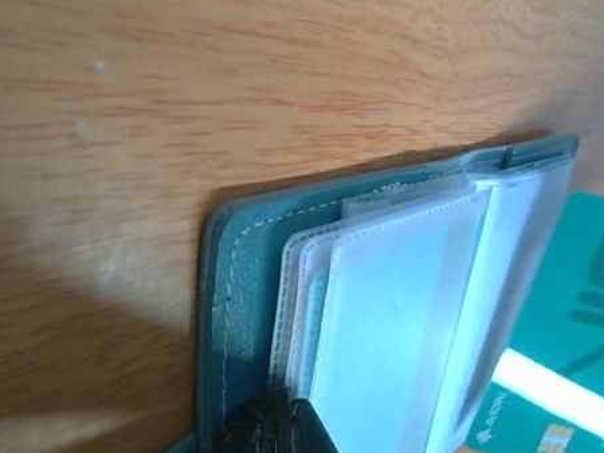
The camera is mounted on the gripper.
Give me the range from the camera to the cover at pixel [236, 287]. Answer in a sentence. The range from the camera to the cover at pixel [236, 287] is 0.079 meters.
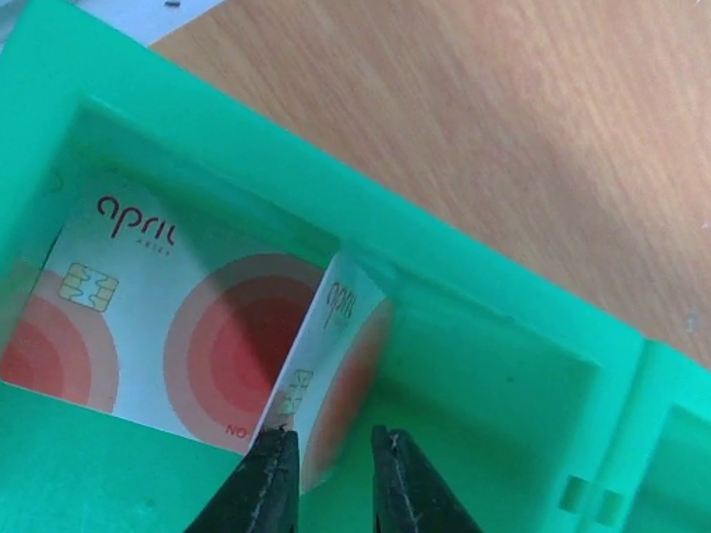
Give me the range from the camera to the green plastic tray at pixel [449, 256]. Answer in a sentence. The range from the camera to the green plastic tray at pixel [449, 256] is 0.093 meters.
